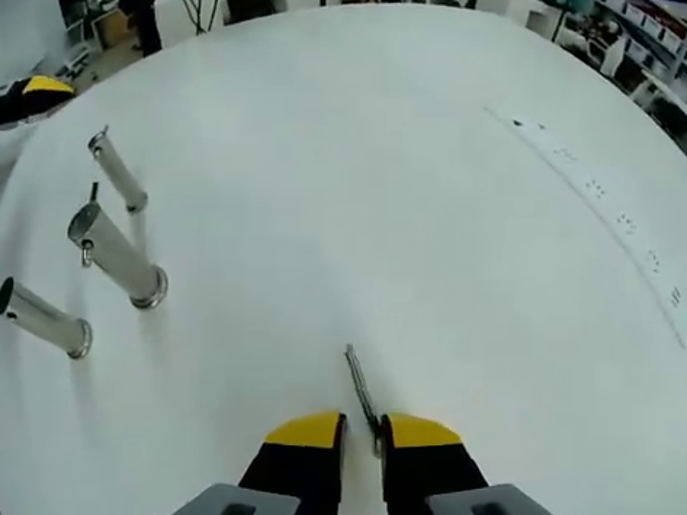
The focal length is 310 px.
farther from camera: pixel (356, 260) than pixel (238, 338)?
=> yes
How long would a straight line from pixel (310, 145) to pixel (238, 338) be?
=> roughly 13.9 centimeters
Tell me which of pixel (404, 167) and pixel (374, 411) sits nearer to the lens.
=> pixel (374, 411)
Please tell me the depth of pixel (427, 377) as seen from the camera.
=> roughly 12.7 centimeters
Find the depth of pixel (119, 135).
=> roughly 23.3 centimeters
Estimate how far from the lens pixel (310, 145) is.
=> roughly 20.7 centimeters
